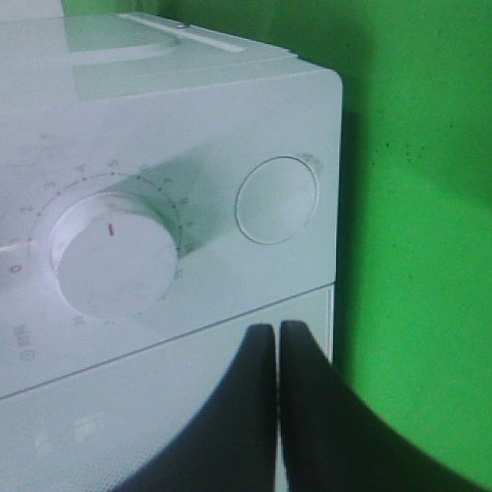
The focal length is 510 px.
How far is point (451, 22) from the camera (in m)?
0.154
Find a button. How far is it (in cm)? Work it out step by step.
Position in the image: (275, 198)
Edge pixels: (243, 233), (309, 168)
Span in the image = sqrt((309 - 243)^2 + (233 - 168)^2) = 93 px
Physical span: about 3.5 cm
Depth = focal length * physical span / span in the image = 510 * 3.5 / 93 = 19.2 cm
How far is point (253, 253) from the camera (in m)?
0.196
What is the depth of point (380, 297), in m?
0.216
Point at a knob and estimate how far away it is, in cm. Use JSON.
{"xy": [113, 253], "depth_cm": 15.4}
